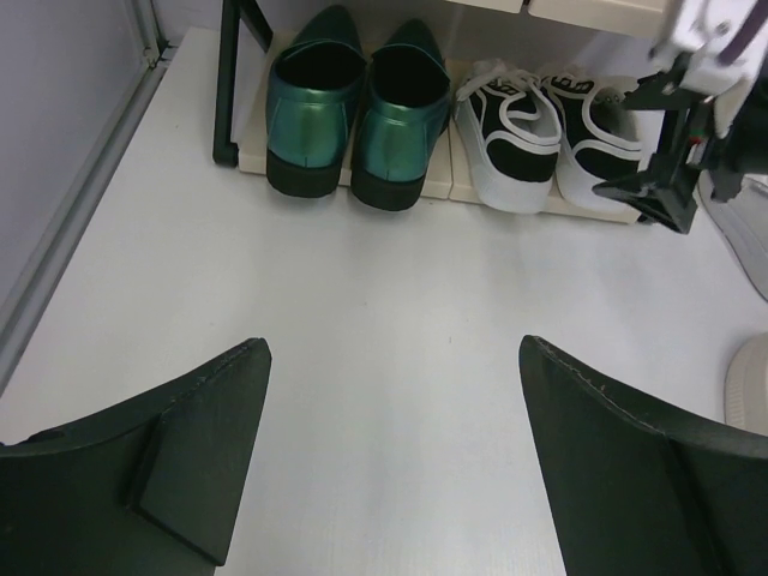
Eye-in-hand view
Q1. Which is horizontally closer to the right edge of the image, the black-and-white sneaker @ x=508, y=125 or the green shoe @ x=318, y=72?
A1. the black-and-white sneaker

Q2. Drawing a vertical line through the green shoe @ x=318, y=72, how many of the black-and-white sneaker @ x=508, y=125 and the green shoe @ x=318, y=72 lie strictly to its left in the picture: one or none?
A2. none

